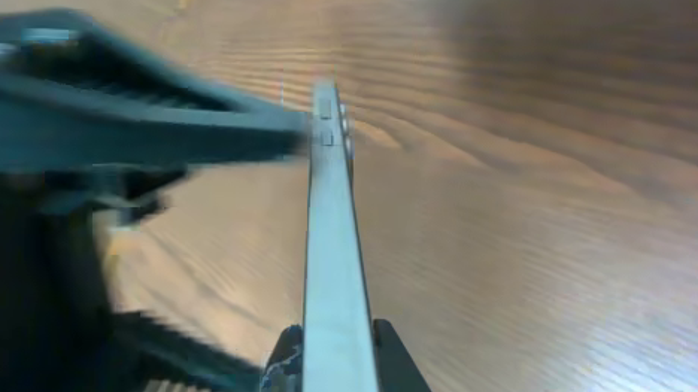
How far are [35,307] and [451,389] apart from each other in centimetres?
24.1

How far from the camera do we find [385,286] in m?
0.349

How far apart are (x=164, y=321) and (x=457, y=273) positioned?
0.414 m

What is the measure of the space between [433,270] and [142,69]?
0.820ft

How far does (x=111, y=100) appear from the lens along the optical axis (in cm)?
8.4

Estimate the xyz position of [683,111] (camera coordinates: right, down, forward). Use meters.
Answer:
(0.161, -0.041, 0.237)

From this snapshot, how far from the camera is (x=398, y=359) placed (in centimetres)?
8.0

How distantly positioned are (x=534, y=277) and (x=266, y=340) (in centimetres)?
25.3

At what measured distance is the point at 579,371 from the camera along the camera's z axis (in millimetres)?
249

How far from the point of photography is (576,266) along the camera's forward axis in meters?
0.260

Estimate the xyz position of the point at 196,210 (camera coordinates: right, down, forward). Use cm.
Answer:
(-18.5, 1.8, 57.9)

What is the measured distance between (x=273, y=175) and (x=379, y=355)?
1.334 ft

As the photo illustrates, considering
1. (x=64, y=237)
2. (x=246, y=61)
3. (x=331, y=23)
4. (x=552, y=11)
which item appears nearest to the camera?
(x=64, y=237)

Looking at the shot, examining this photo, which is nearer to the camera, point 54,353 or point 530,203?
point 54,353

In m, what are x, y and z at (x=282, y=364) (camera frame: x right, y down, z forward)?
(-0.011, 0.027, 0.078)

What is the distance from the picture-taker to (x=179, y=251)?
0.588 metres

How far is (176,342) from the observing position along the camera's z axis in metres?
0.161

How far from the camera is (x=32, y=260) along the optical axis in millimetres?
126

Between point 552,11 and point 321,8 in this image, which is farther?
point 321,8

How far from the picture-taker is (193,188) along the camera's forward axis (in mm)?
596

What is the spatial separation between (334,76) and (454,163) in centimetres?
16.1

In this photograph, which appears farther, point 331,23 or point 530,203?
point 331,23

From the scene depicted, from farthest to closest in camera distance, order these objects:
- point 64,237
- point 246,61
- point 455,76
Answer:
1. point 246,61
2. point 455,76
3. point 64,237
